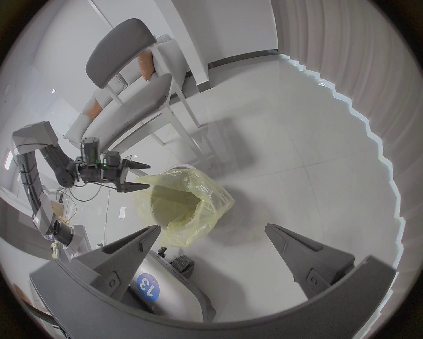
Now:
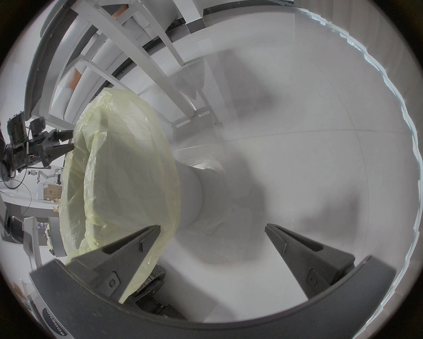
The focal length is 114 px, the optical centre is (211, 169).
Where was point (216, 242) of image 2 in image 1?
[228, 234]
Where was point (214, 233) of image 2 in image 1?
[227, 229]
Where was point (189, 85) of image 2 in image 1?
[206, 145]
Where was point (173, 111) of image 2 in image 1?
[198, 161]
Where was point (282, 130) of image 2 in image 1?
[259, 174]
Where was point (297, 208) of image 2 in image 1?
[268, 212]
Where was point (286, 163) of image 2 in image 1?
[261, 191]
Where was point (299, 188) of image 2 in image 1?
[268, 202]
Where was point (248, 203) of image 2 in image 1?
[243, 211]
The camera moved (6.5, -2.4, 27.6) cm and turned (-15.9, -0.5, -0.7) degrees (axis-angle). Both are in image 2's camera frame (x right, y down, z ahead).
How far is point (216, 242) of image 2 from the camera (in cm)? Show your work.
Same point in image 1: (228, 234)
Lens distortion: too large to triangulate
Estimated depth ~ 25.1 cm
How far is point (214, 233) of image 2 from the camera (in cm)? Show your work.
Same point in image 1: (227, 229)
Lens distortion: too large to triangulate
Estimated depth ~ 25.7 cm
